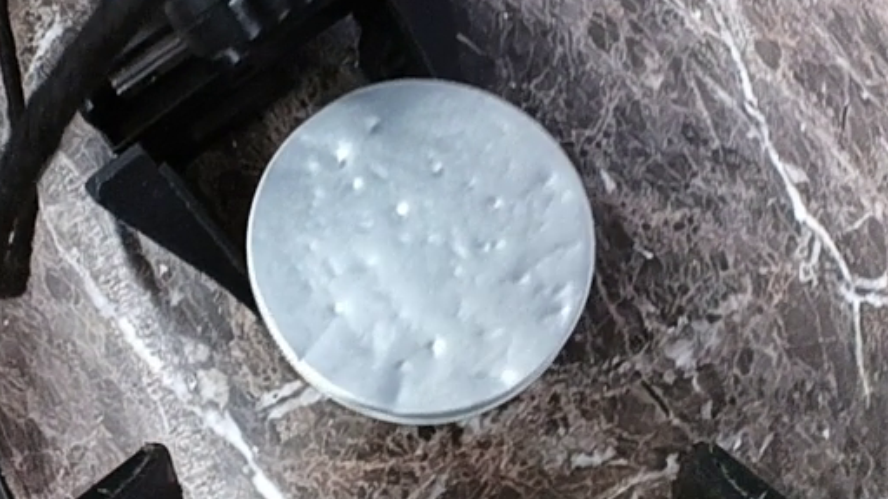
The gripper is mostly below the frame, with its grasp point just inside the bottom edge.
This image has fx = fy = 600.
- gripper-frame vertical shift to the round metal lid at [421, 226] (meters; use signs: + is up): +0.019
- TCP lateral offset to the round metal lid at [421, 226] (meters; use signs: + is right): -0.002
